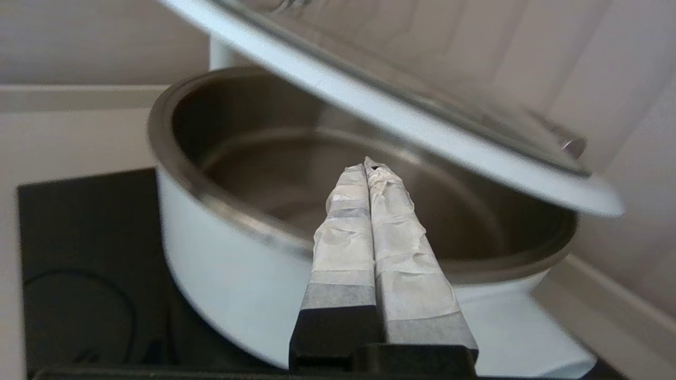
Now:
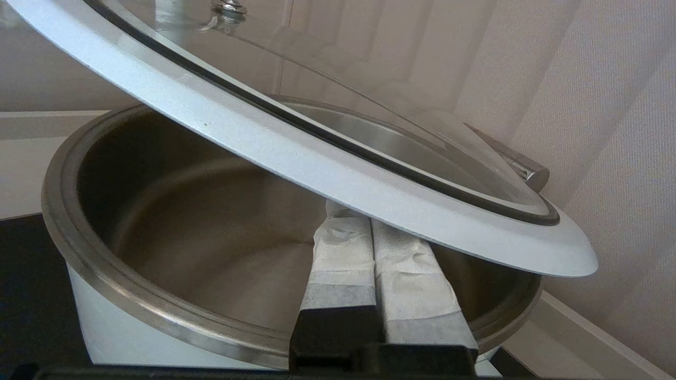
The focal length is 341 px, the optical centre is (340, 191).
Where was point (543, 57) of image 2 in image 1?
[588, 28]
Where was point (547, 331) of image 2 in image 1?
[571, 291]
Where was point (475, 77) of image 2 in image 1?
[517, 49]
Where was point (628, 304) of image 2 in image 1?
[653, 268]
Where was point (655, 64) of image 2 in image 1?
out of view
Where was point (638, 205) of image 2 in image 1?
[673, 173]
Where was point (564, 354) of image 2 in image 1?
[586, 311]
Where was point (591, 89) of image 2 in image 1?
[635, 60]
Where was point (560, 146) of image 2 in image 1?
[598, 117]
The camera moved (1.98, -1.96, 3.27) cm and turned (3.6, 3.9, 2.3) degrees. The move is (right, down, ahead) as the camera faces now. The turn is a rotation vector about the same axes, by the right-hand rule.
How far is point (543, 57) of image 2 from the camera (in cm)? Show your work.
Same point in image 1: (588, 28)
Lens distortion: small
Without the rotation = (588, 28) rotated by (-3.6, -3.9, -2.3) degrees = (542, 51)
Parallax in y = 51 - 57 = -6 px, too small to triangulate
Depth by eye ~ 32.5 cm
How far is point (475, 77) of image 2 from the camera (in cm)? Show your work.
Same point in image 1: (517, 49)
Lens distortion: small
Without the rotation = (517, 49) rotated by (-3.6, -3.9, -2.3) degrees = (480, 71)
Parallax in y = 71 - 77 = -6 px, too small to triangulate
Depth by eye ~ 37.6 cm
